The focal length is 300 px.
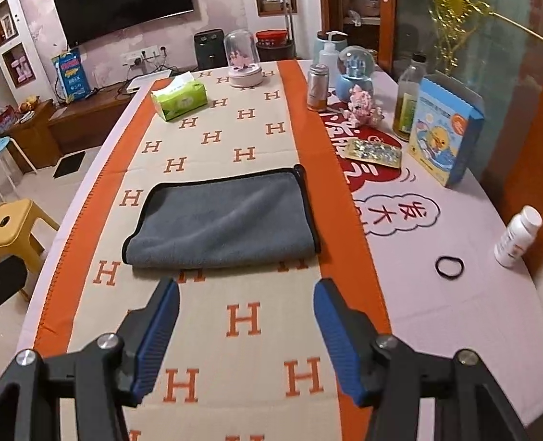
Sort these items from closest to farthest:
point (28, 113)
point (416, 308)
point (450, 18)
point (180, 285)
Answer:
point (416, 308), point (180, 285), point (450, 18), point (28, 113)

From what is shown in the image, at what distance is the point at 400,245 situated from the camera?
429 mm

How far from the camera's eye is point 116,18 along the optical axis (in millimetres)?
1598

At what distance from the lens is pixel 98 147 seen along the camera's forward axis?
2070 millimetres

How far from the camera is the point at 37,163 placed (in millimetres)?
1944

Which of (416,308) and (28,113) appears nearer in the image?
(416,308)

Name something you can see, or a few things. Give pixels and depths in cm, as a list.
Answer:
- bench (462,309): 34.7 cm

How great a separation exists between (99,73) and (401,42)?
2.33 metres

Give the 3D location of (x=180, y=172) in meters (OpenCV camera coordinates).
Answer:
(-0.185, -0.098, 0.577)

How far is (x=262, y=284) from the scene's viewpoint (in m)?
0.40

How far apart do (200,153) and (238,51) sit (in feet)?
1.26

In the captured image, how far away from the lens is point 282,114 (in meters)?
0.70

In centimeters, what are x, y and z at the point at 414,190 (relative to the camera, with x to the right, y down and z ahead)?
(26.9, -5.3, 50.3)

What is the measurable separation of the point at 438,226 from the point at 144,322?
48.4cm

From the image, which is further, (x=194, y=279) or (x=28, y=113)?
(x=28, y=113)

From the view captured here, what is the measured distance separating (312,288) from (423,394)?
12.72 inches

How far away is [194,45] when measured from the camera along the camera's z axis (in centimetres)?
192.5

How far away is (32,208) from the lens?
1037 millimetres
